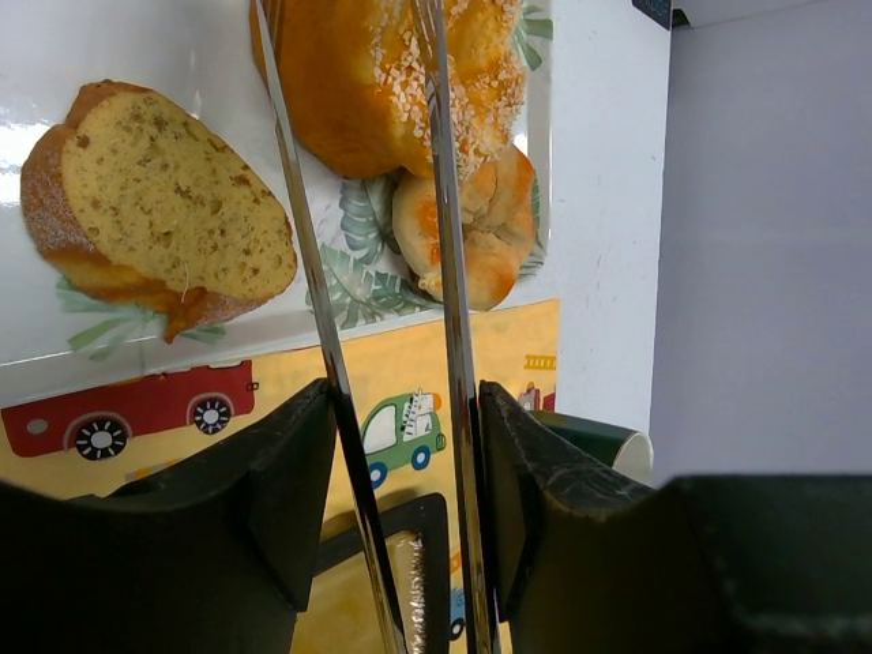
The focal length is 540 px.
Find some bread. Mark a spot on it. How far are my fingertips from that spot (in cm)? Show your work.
Where the fingertips would meet: at (406, 392), depth ≈ 14.9 cm
Bread: at (143, 207), depth ≈ 20.0 cm
Ahead = object depth - fingertip depth = 20.0 - 14.9 = 5.1 cm
Right of the fingertips ≈ -10.1 cm
Down from the fingertips ≈ -6.4 cm
Distance = √(ahead² + right² + down²) = √(5.1² + (-10.1)² + (-6.4)²) = 13.0 cm
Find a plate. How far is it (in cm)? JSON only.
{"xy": [185, 48], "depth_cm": 22.3}
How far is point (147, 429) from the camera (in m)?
0.236
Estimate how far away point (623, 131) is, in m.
0.548
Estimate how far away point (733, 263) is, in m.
0.667
